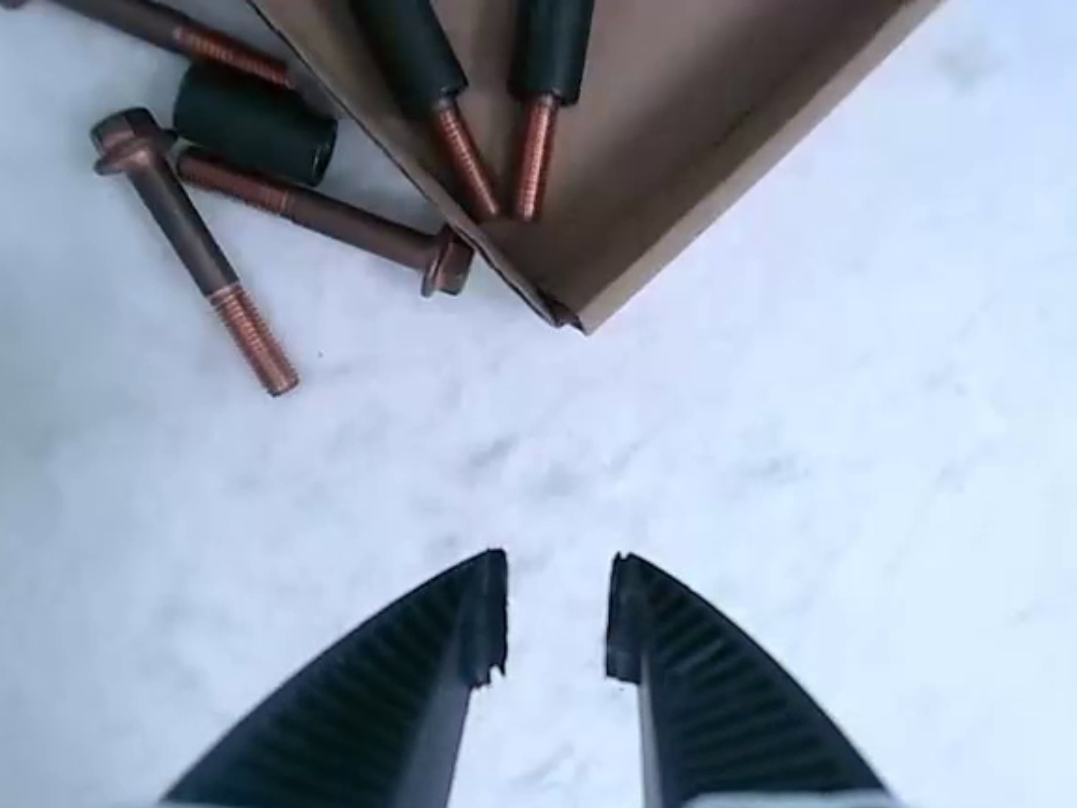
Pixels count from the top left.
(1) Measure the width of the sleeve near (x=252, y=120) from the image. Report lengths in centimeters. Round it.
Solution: about 2 cm
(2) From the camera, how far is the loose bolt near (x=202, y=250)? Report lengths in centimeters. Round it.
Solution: about 21 cm
